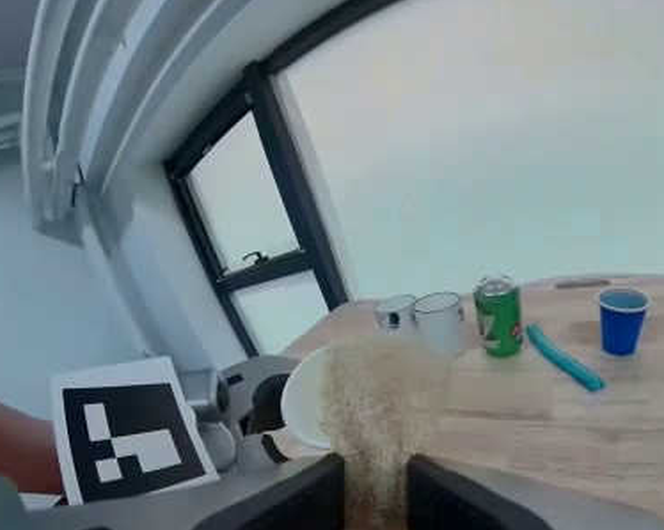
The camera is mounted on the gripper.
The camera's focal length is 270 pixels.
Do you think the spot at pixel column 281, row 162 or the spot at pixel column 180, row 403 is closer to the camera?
The spot at pixel column 180, row 403.

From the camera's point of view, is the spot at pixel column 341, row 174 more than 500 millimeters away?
Yes.

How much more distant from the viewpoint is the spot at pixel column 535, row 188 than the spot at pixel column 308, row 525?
~658 millimeters.

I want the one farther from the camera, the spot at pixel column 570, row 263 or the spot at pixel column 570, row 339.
The spot at pixel column 570, row 263.

